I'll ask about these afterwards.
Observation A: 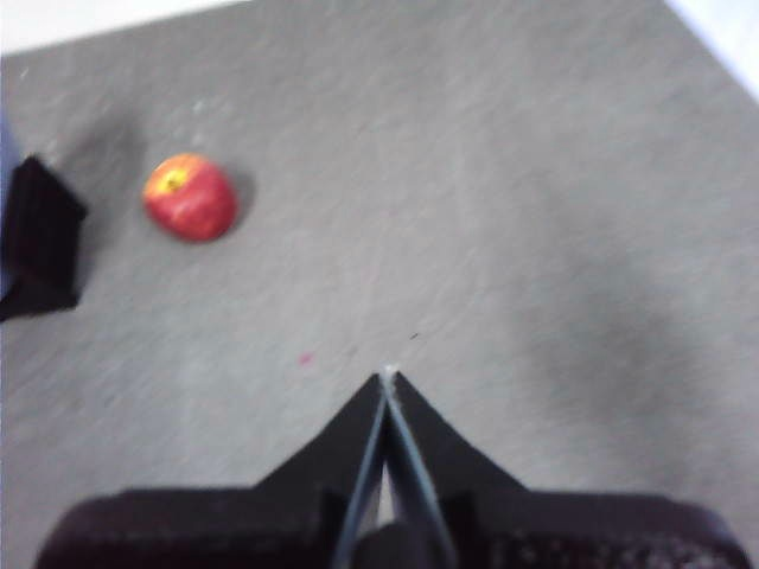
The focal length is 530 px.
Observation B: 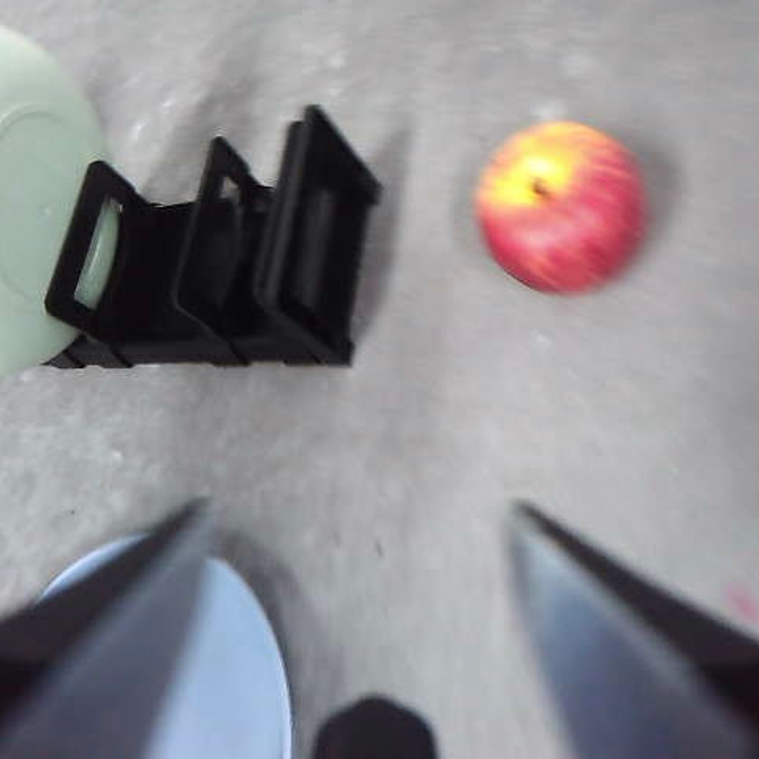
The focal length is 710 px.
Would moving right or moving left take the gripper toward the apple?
Right.
